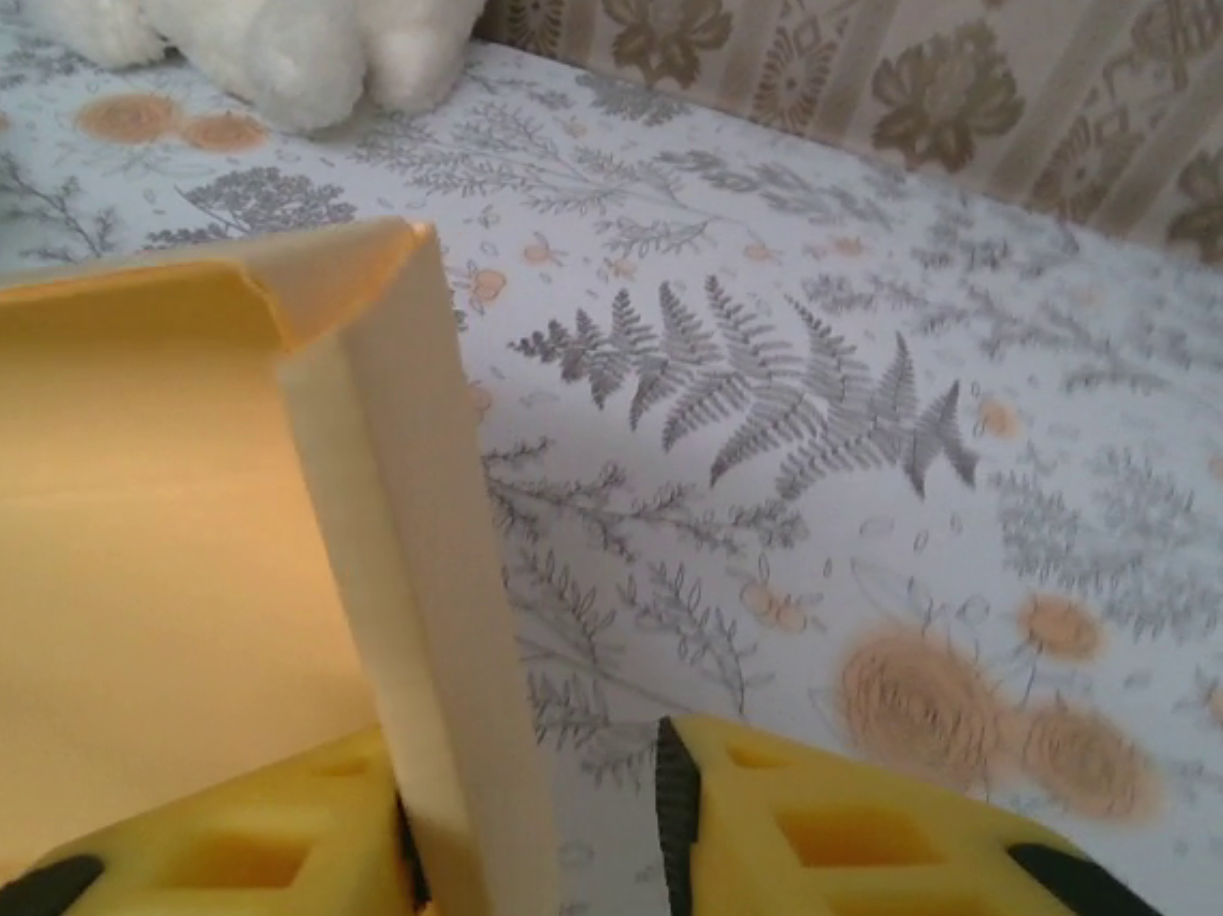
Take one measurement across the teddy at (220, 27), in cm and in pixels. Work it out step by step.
True size ≈ 19.0 cm
Edges: (39, 27), (471, 27)
Apparent size = 471 - 39 = 432 px
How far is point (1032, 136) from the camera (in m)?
0.389
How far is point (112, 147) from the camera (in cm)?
33.7
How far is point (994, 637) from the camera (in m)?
0.231
